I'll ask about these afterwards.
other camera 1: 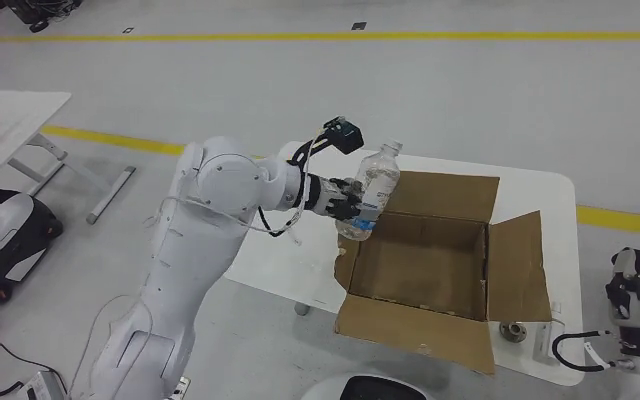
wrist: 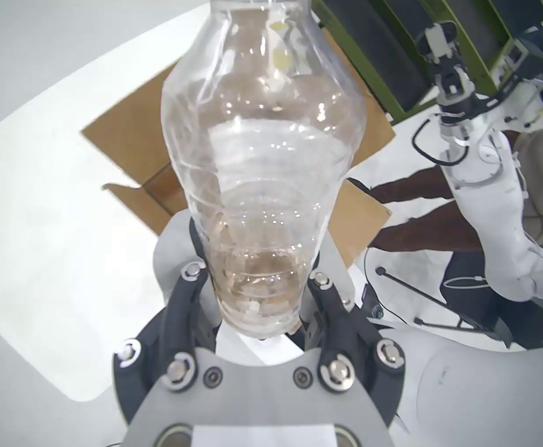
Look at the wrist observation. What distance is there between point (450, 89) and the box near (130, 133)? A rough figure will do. 48 centimetres.
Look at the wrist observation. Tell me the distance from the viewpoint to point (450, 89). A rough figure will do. 33 centimetres.
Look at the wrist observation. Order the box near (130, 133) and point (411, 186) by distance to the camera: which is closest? The box near (130, 133).
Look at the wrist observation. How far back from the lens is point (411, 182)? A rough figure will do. 102 centimetres.
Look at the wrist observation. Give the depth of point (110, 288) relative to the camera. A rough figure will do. 44 centimetres.
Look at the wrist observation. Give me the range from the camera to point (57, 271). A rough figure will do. 40 centimetres.
